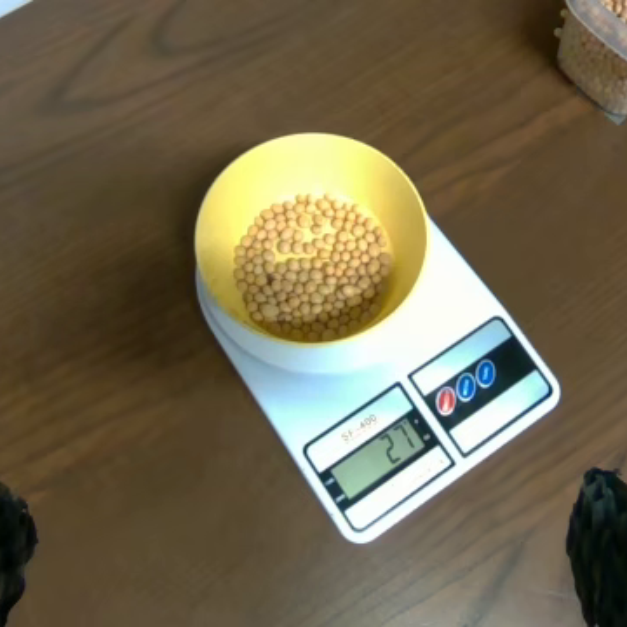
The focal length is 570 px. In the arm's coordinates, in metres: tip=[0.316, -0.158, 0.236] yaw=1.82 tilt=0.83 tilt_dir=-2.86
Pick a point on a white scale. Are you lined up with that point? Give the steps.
White scale: pixel (389, 427)
Going straight down, the gripper lands at: (309, 527)
Offset right in the picture ≈ 0.045 m
Offset up in the picture ≈ 0.054 m
Picture right, in the arm's axes = (cos(yaw), sin(yaw)) = (cos(1.82), sin(1.82)) = (-0.247, 0.969)
Picture up, in the arm's axes = (-sin(yaw), cos(yaw)) = (-0.969, -0.247)
Move = offset right × picture right + offset up × picture up = 0.045 × (-0.247, 0.969) + 0.054 × (-0.969, -0.247) = (-0.063, 0.030) m
Target = tip + move = (0.316, -0.158) + (-0.063, 0.030) = (0.253, -0.128) m
Length of the move = √((-0.063)² + 0.030²) = 0.070 m
Lined up (within 0.02 m)? 0.070 ≥ 0.02, so no
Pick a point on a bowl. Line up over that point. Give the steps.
Bowl: pixel (310, 162)
Going straight down, the gripper lands at: (309, 527)
Offset right in the picture ≈ 0.000 m
Offset up in the picture ≈ 0.193 m
Picture right, in the arm's axes = (cos(yaw), sin(yaw)) = (cos(1.82), sin(1.82)) = (-0.247, 0.969)
Picture up, in the arm's axes = (-sin(yaw), cos(yaw)) = (-0.969, -0.247)
Move = offset right × picture right + offset up × picture up = 0.000 × (-0.247, 0.969) + 0.193 × (-0.969, -0.247) = (-0.187, -0.048) m
Target = tip + move = (0.316, -0.158) + (-0.187, -0.048) = (0.129, -0.206) m
Length of the move = √((-0.187)² + (-0.048)²) = 0.193 m
Already lined up (within 0.02 m)? 0.193 ≥ 0.02, so no
